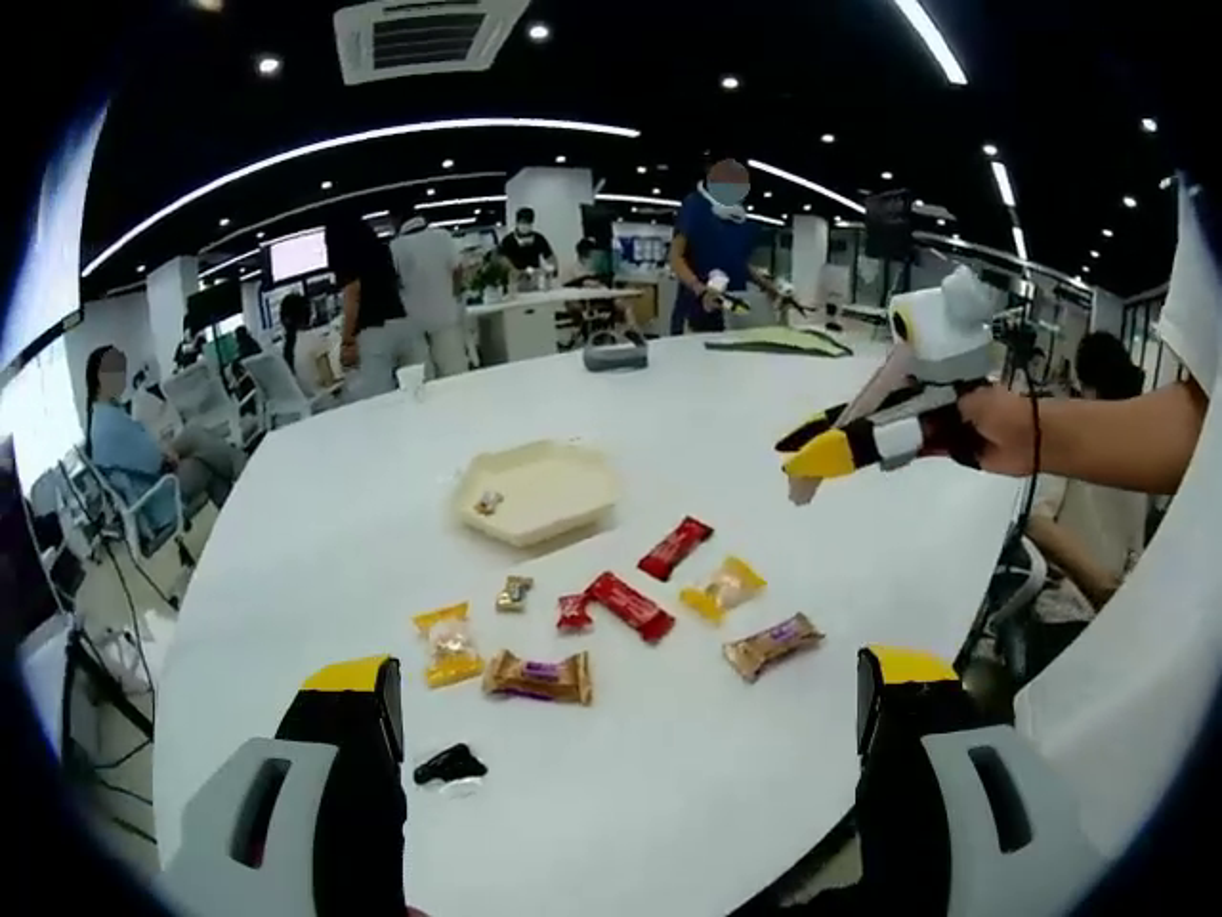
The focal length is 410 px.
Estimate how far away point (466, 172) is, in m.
4.313
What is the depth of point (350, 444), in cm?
68.5
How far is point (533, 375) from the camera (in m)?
1.006
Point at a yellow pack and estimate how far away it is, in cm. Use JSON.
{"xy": [722, 587], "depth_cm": 34.5}
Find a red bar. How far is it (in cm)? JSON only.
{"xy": [673, 547], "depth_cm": 40.6}
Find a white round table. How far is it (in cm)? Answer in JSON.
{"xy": [287, 574], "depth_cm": 36.2}
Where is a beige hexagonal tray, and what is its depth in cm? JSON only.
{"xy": [539, 493], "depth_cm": 51.2}
